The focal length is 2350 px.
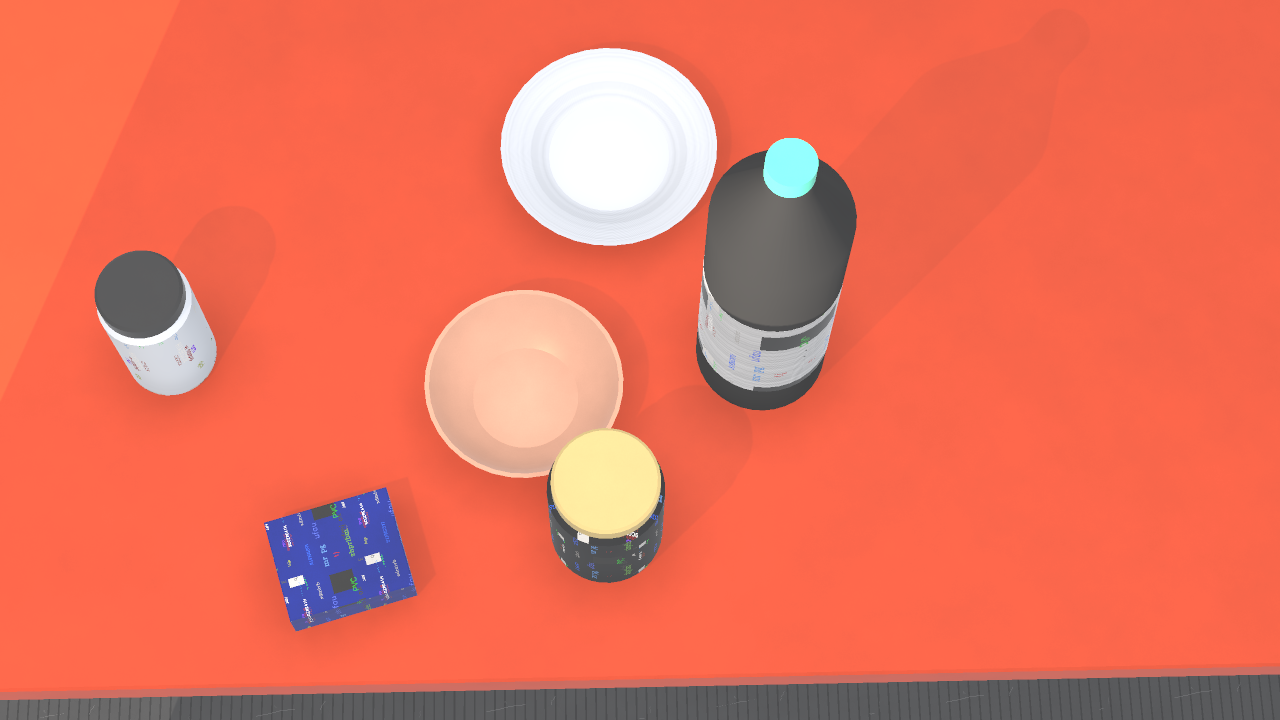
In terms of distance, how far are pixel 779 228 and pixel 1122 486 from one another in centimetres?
37.3

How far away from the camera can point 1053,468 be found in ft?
5.182

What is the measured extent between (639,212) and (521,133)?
100 mm

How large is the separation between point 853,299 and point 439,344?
0.943ft

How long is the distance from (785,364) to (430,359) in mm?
240

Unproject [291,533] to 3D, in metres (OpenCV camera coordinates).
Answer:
(-0.227, 0.113, 1.528)

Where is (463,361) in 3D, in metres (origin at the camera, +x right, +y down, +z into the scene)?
(-0.119, 0.001, 1.587)

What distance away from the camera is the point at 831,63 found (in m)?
1.679

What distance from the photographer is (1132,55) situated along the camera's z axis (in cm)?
168.3

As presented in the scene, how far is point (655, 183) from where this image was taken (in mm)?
1642

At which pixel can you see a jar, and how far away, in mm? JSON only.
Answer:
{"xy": [155, 322], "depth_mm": 1476}

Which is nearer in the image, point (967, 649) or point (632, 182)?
point (967, 649)

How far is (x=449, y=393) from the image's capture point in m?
1.576

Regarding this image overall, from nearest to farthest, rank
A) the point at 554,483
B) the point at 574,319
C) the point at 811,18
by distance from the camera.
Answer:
the point at 554,483, the point at 574,319, the point at 811,18

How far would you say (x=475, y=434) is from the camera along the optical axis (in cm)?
157.4

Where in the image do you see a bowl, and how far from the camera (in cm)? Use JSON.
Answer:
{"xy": [521, 381], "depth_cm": 159.2}

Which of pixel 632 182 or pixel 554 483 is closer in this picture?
pixel 554 483

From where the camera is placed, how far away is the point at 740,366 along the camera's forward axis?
151.8 cm

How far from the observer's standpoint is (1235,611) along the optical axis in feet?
5.078
